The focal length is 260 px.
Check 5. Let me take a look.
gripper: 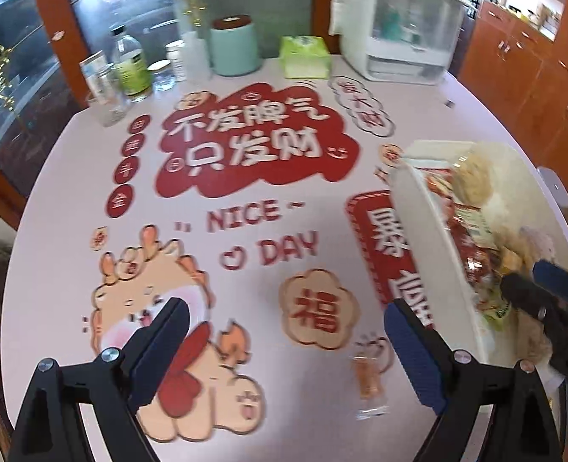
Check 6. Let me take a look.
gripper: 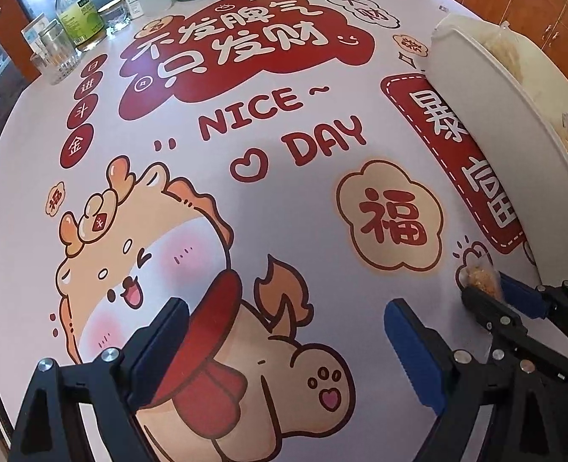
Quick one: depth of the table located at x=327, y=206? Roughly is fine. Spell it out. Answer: eighteen centimetres
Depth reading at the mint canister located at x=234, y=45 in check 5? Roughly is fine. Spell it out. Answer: forty-five centimetres
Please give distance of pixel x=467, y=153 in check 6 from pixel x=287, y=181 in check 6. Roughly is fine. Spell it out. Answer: seventeen centimetres
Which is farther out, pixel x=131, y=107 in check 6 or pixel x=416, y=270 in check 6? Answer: pixel x=131, y=107 in check 6
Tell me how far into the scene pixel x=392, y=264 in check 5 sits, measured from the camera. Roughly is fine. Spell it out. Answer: twenty-nine centimetres
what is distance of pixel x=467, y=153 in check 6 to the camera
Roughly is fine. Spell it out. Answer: nineteen centimetres
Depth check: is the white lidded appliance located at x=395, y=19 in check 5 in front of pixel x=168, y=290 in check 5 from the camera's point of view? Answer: no
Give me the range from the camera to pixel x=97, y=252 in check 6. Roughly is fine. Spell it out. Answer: seventeen centimetres
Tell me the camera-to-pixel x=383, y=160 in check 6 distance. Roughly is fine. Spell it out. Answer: nineteen centimetres
